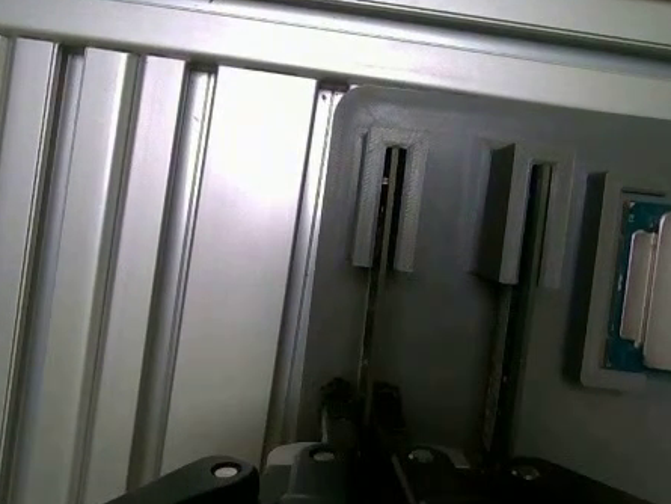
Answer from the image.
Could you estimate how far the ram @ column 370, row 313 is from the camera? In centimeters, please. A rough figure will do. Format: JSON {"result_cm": 17}
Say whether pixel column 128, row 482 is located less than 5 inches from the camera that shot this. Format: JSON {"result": false}
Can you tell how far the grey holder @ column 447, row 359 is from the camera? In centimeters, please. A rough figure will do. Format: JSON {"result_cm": 17}
